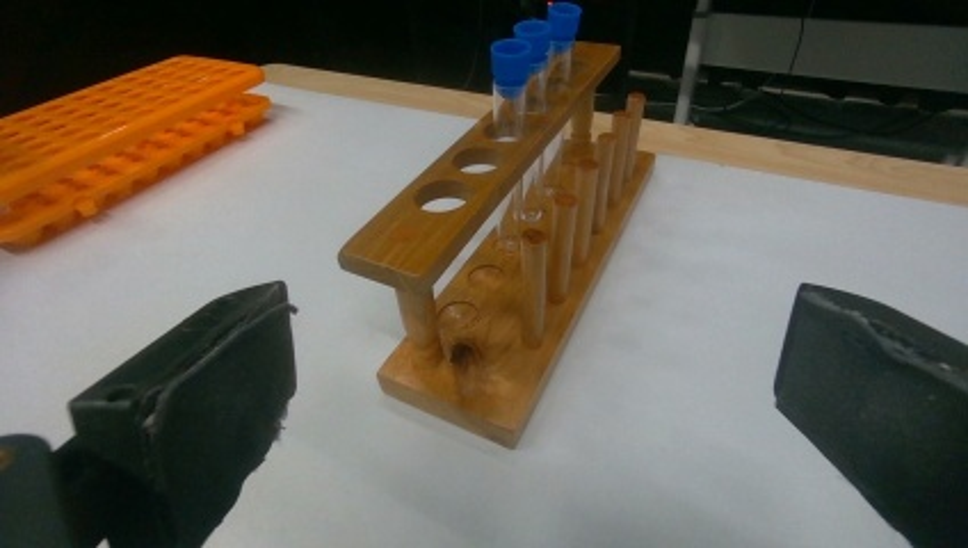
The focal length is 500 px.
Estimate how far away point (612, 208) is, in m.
0.30
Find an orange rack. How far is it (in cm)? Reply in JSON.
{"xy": [99, 142], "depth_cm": 35.2}
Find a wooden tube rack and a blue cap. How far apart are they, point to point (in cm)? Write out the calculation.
Wooden tube rack: pixel (462, 371), depth ≈ 21.6 cm
Blue cap: pixel (510, 51), depth ≈ 20.5 cm
Difference in the image plane ≈ 13.6 cm
Depth difference = 21.6 - 20.5 = 1.1 cm
Straight-line distance = √(difference in the image plane² + depth difference²) = √(13.6² + 1.1²) = 13.6 cm
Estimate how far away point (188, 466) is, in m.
0.06
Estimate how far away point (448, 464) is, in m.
0.20
